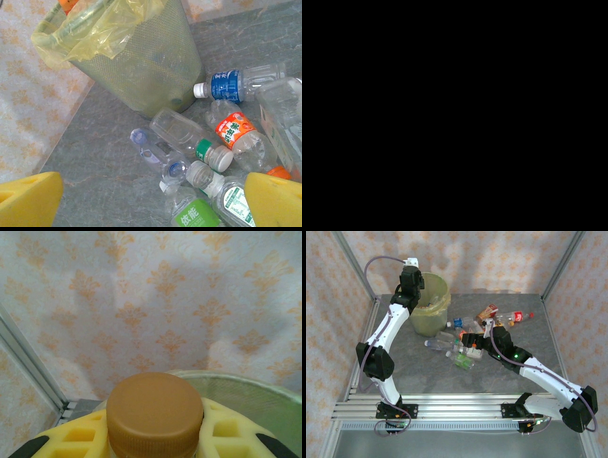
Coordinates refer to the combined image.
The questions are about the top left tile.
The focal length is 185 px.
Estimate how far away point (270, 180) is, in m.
0.079
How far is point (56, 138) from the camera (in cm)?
71.2
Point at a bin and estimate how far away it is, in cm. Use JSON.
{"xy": [136, 62], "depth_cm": 29.0}
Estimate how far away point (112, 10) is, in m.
0.215
